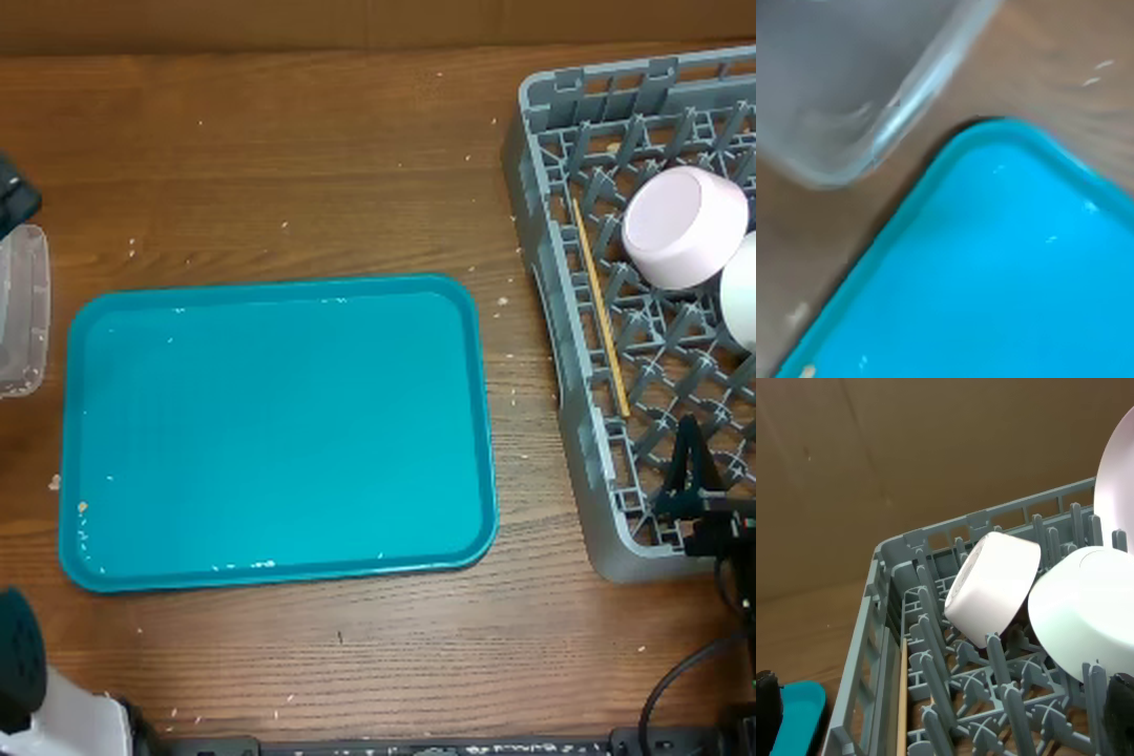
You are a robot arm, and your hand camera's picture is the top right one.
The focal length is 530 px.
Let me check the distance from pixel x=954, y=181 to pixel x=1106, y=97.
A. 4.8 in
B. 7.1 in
A. 4.8 in
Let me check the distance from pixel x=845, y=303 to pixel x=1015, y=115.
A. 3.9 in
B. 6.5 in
B. 6.5 in
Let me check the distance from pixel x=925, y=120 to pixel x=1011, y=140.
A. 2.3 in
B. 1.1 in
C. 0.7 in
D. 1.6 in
A. 2.3 in
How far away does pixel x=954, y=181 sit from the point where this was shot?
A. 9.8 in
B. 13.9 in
B. 13.9 in
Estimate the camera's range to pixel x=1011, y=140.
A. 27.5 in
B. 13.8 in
B. 13.8 in
